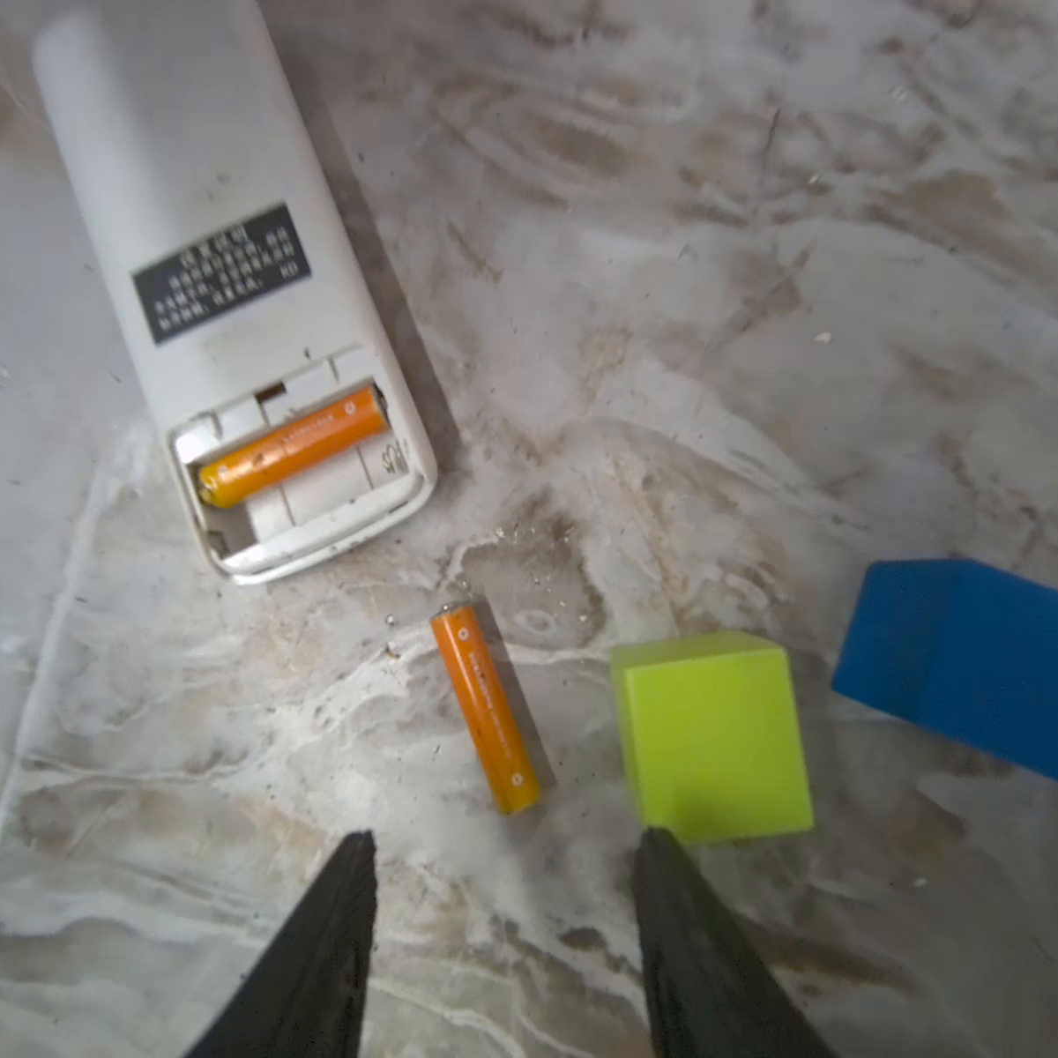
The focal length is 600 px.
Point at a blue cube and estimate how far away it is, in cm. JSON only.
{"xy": [982, 655], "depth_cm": 10.5}
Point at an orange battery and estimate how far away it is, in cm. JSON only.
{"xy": [459, 637], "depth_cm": 13.0}
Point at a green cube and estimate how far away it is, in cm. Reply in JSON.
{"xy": [711, 743], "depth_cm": 10.6}
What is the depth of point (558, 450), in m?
0.141
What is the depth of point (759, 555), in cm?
13.7
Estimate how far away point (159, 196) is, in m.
0.132
